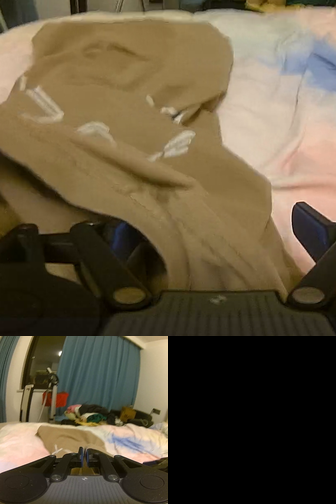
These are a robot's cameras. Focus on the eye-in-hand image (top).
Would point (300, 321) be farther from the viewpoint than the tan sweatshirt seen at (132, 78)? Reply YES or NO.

NO

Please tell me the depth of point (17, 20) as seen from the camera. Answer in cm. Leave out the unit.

155.7

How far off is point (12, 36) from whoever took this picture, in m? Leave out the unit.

0.542

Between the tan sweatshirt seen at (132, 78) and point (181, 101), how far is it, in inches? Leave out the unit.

3.1

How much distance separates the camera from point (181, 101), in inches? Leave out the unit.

12.8

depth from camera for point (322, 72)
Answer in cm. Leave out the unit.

36.1

